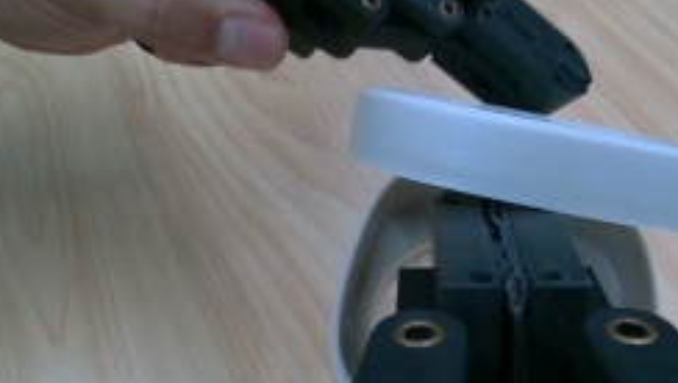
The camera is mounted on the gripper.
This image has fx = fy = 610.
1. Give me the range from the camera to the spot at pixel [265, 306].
252 mm
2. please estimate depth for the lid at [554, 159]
93 mm
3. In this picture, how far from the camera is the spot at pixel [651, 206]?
92 mm
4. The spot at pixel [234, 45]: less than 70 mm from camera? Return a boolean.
False
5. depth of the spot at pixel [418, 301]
87 mm
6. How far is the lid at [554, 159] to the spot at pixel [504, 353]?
33 mm
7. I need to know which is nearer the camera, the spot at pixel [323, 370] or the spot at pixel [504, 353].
The spot at pixel [504, 353]
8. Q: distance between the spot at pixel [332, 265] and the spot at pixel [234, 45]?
134 mm
